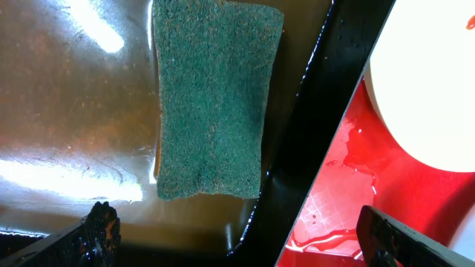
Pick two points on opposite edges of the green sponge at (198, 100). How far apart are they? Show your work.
True size ≈ 5.9 cm
Endpoints: (159, 100), (267, 100)
Size in the image = 267 - 159 = 108 px
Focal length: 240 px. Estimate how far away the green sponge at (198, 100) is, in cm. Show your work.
Distance = focal length * true size / size in the image = 240 * 5.9 / 108 = 13.1 cm
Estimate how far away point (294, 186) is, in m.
0.13
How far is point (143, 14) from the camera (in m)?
0.12
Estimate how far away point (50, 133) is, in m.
0.13
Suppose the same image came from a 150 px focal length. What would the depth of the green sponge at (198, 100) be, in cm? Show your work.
Distance = focal length * true size / size in the image = 150 * 5.9 / 108 = 8.2 cm
